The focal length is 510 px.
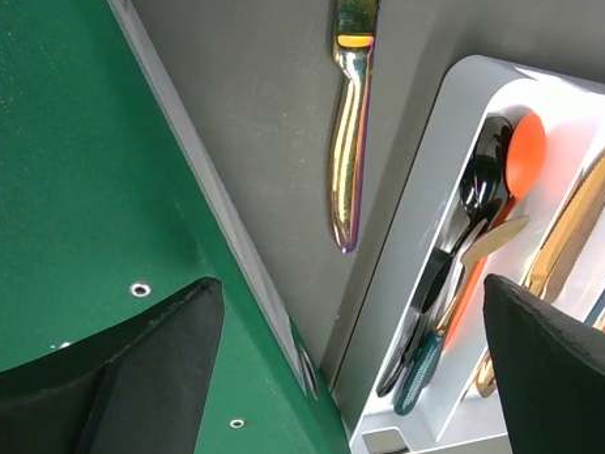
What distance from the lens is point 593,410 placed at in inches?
3.02

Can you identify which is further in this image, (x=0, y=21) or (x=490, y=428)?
(x=490, y=428)

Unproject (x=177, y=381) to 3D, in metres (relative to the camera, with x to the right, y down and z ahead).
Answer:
(-0.027, 0.034, 0.115)

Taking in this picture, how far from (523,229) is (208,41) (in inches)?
7.76

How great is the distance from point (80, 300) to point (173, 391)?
0.208 ft

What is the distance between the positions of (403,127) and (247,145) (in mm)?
77

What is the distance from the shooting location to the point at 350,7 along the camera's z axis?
202 mm

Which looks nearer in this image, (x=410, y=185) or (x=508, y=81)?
(x=508, y=81)

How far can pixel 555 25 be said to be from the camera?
0.793 ft

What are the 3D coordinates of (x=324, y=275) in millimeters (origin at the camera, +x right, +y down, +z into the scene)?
(13, 27, 285)

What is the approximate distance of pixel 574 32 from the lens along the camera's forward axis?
9.71 inches

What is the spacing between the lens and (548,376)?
95 mm

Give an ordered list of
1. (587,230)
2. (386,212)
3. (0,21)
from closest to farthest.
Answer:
(0,21) → (386,212) → (587,230)

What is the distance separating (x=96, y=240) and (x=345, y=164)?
0.414 ft

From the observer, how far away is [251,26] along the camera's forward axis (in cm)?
20.2

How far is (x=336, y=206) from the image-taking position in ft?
0.839

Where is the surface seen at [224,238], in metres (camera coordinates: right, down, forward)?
(-0.025, 0.004, 0.166)

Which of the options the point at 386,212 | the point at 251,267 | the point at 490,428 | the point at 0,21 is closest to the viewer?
the point at 0,21

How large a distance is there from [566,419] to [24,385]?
8.8 cm

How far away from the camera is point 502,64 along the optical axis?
0.729 ft

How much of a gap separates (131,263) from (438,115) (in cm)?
15.9

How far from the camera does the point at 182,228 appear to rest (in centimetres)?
15.4

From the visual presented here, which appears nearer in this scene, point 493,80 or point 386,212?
point 493,80
